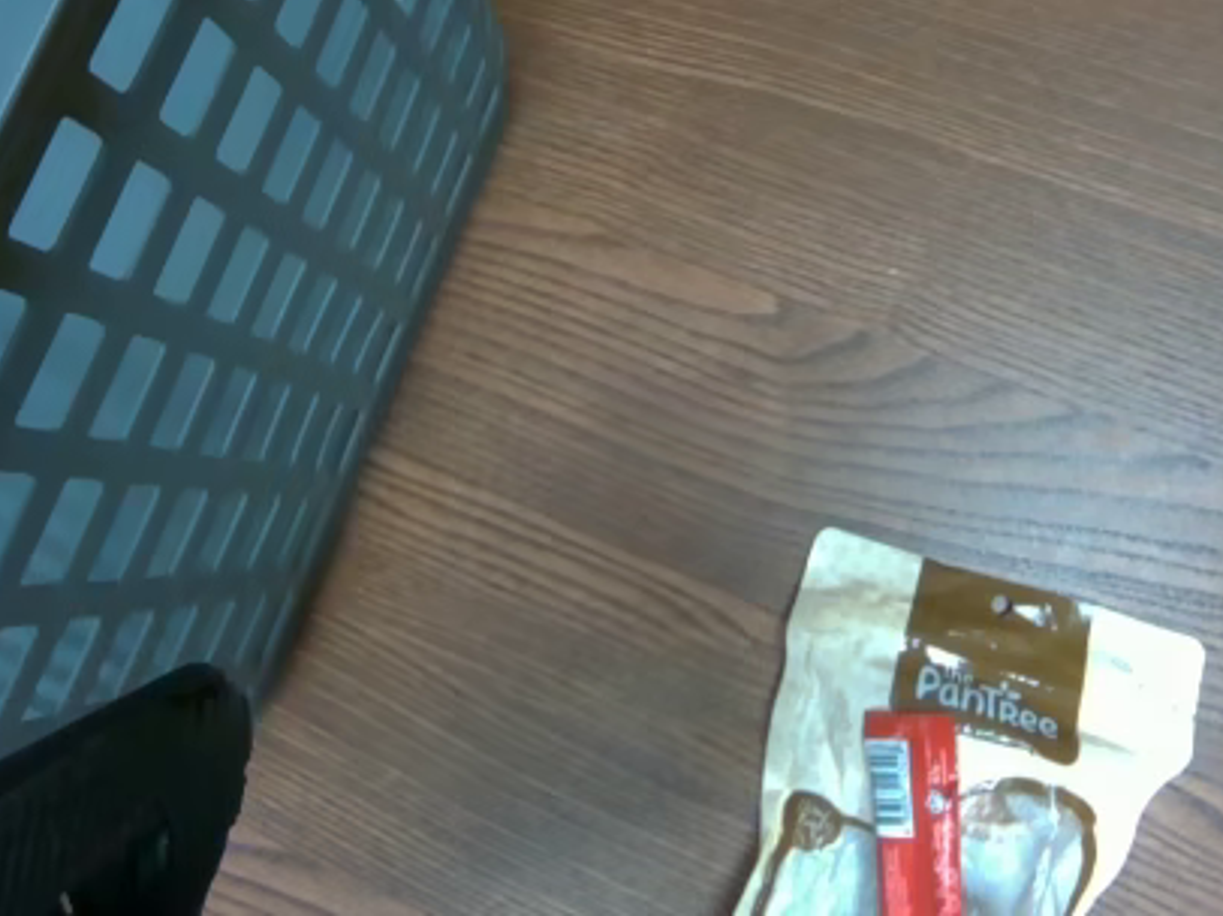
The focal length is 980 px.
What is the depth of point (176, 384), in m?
0.252
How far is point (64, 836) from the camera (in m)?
0.069
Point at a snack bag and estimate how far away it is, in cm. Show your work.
Position in the image: (980, 718)
Endpoints: (771, 719), (1156, 791)
Apparent span = sqrt((1156 - 771)**2 + (791 - 719)**2) = 392 px
Actual span ~ 14.5 cm
Depth = focal length * actual span / apparent span = 980 * 14.5 / 392 = 36.2 cm
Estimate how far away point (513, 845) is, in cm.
38.6
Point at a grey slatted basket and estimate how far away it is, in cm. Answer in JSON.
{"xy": [112, 314], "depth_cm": 21.8}
